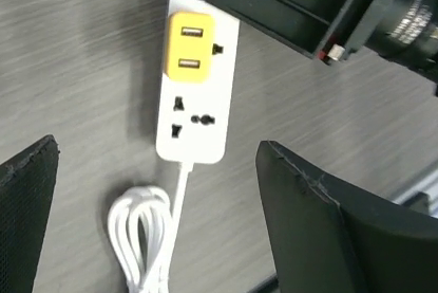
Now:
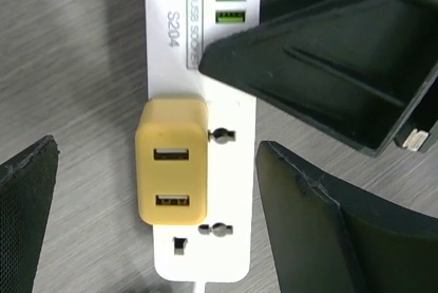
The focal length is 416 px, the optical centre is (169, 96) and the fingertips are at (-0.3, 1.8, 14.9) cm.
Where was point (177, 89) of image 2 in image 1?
[189, 9]
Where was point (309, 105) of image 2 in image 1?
[273, 25]
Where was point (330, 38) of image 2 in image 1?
out of view
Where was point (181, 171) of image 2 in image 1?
[197, 44]
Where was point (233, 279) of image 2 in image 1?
[212, 161]
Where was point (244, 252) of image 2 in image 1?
[221, 138]
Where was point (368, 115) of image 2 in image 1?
[308, 30]
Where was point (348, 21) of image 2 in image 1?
out of view
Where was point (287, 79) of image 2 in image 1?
[261, 8]
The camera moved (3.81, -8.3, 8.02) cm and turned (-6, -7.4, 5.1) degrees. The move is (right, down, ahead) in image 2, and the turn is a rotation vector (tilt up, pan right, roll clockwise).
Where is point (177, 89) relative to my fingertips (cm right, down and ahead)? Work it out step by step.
In image 1: (189, 9)
Lens distortion: small
With the camera's turn undone = (189, 9) rotated by (6, 7.4, -5.1) degrees = (235, -43)
Parallax in y = -43 - 89 = -132 px
Pixels from centre = -43 - 96 = -139 px
Depth = (focal length · move down - pixels from centre · move ahead) / parallax = (416 · (-8.3) - (-139) · 8.02) / (-132) = (-3452.8 - (-1114.78)) / (-132) = -2338.02 / (-132) = 17.7 cm
Right of the camera = (x - centre x) · depth / focal length = (177 - 169) · 17.7 / 416 = 0.3 cm
Down from the camera = (y - centre y) · depth / focal length = (89 - 96) · 17.7 / 416 = -0.3 cm
Offset = (right, down, depth) - fingertips = (0.3, -0.3, 17.7) - (-0.3, 1.8, 14.9) = (0.6, -2.1, 2.8) cm
Would closing now pinch that exact spot? no
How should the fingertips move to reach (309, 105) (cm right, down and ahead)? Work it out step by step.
In image 1: (273, 25)
Lens distortion: small
With the camera's turn undone = (273, 25) rotated by (6, 7.4, -5.1) degrees = (326, -37)
Parallax in y = -37 - 105 = -142 px
Pixels from centre = -37 - 96 = -133 px
Depth = (focal length · move down - pixels from centre · move ahead) / parallax = (416 · (-8.3) - (-133) · 8.02) / (-142) = (-3452.8 - (-1066.66)) / (-142) = -2386.14 / (-142) = 16.8 cm
Right of the camera = (x - centre x) · depth / focal length = (309 - 169) · 16.8 / 416 = 5.7 cm
Down from the camera = (y - centre y) · depth / focal length = (105 - 96) · 16.8 / 416 = 0.4 cm
Offset = (right, down, depth) - fingertips = (5.7, 0.4, 16.8) - (-0.3, 1.8, 14.9) = (6.0, -1.4, 1.9) cm
Would closing now pinch that exact spot? no
